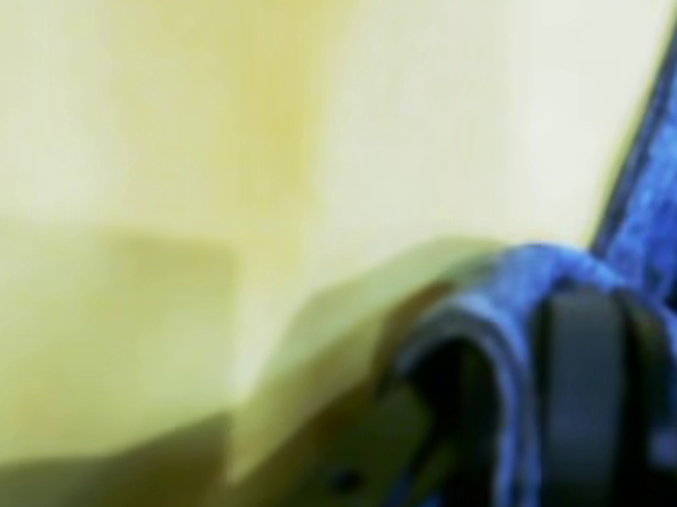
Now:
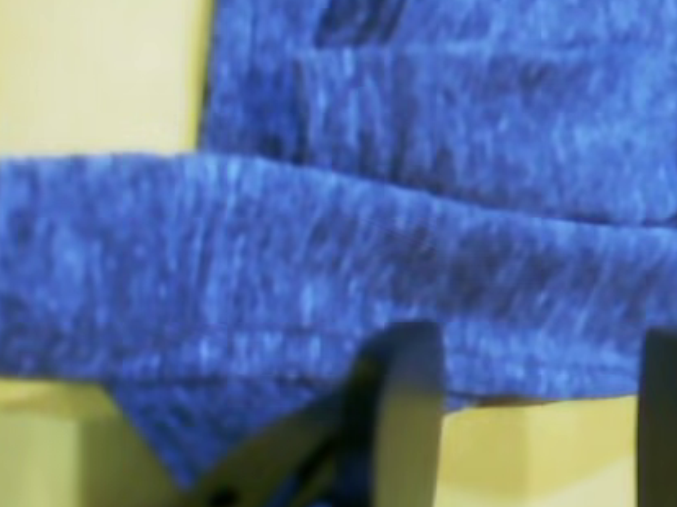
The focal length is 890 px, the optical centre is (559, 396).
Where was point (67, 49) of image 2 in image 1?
[507, 144]
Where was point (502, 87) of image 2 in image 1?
out of view
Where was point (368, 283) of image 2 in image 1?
out of view
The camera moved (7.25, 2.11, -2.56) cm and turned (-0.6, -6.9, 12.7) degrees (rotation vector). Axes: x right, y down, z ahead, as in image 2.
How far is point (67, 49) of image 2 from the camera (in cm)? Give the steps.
In image 1: (507, 144)
Lens distortion: small
Corrected for the turn = (507, 144) rotated by (0.6, 6.9, -12.7) degrees = (558, 141)
Disparity in x = 558 − 67 = 491 px
Pixels from centre = 558 − 559 = -1 px
Depth = (focal length × move right − pixels from centre × move ahead) ÷ disparity = (890 × 7.25 − (-1) × (-2.56)) ÷ 491 = (6452.5 − 2.56) ÷ 491 = 6449.94 ÷ 491 = 13.1 cm
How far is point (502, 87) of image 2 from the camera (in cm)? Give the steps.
In image 1: out of view, so can't triangulate
Depth ≈ 15.7 cm
